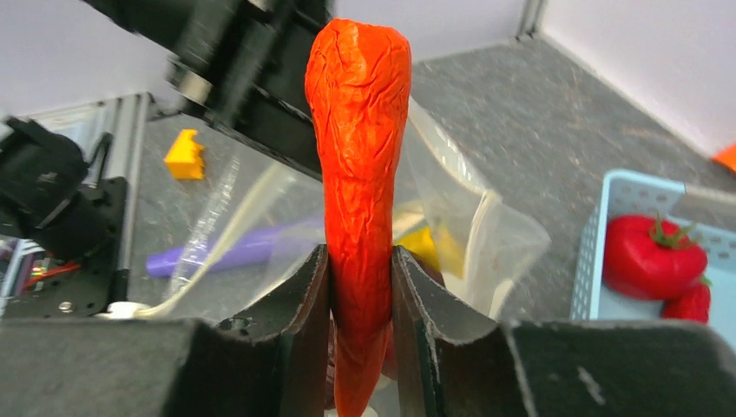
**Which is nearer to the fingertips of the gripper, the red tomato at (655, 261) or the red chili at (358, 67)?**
Of the two candidates, the red tomato at (655, 261) and the red chili at (358, 67), the one nearest the TCP is the red chili.

